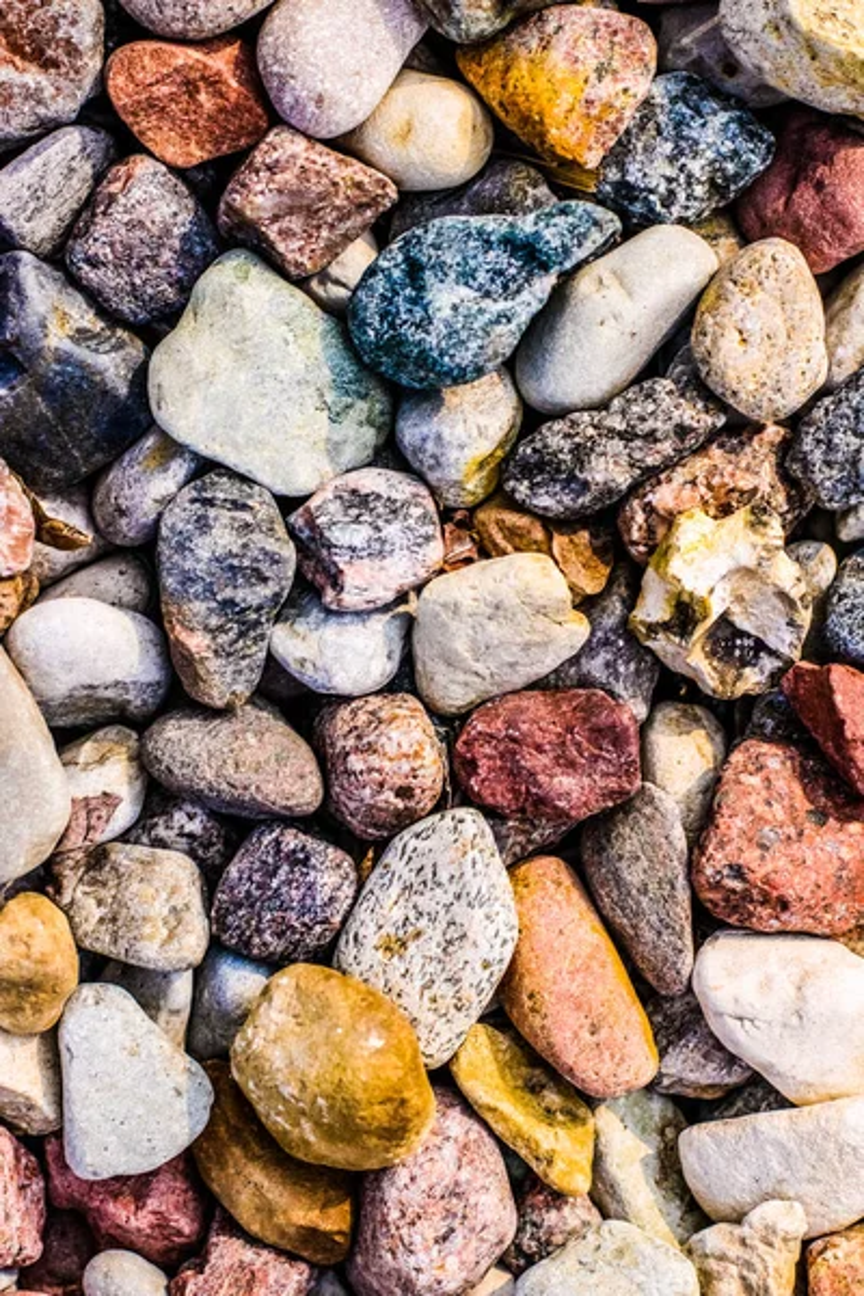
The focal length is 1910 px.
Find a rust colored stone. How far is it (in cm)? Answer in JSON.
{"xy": [189, 98], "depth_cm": 33.5}
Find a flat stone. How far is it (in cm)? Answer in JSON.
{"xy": [435, 927], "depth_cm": 34.3}
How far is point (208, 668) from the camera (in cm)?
34.5
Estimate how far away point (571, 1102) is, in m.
0.358
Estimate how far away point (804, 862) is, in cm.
34.7
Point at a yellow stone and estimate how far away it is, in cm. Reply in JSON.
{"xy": [333, 1070], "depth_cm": 33.3}
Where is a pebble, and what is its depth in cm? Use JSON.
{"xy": [465, 290], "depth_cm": 33.5}
